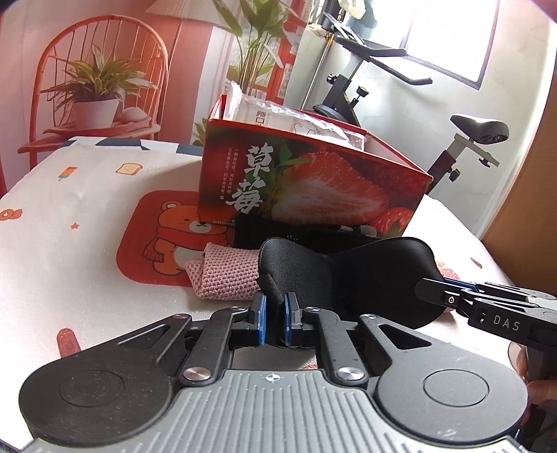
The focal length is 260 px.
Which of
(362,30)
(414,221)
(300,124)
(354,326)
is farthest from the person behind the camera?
(362,30)

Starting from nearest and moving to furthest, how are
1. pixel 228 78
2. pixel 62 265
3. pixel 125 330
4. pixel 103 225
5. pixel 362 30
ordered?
pixel 125 330
pixel 62 265
pixel 103 225
pixel 228 78
pixel 362 30

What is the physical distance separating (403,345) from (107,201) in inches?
14.12

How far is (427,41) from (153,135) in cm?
148.9

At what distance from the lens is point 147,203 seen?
0.320m

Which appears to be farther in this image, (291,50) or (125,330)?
(291,50)

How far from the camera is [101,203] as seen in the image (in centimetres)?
29.2

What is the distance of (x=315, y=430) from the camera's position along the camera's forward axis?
0.137 feet

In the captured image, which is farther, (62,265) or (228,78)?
(228,78)

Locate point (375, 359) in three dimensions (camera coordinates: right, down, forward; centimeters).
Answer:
(3.3, 4.1, 7.3)

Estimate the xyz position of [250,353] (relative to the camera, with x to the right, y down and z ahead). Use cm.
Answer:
(-1.9, 9.5, 19.5)

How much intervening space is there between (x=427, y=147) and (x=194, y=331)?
51.54 inches

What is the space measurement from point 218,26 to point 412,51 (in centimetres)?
114.3

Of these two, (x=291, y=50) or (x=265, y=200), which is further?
(x=291, y=50)

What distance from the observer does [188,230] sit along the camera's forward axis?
29.8cm

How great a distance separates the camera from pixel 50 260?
19.7cm

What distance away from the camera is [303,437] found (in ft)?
0.131

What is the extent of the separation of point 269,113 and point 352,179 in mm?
210

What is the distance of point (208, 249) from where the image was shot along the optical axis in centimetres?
24.9

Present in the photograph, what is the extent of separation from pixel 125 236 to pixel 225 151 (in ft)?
0.482

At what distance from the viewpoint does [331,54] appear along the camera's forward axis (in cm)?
126.3

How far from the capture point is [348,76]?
38.61 inches

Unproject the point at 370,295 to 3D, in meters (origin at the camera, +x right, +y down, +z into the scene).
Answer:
(0.082, 0.051, 0.208)
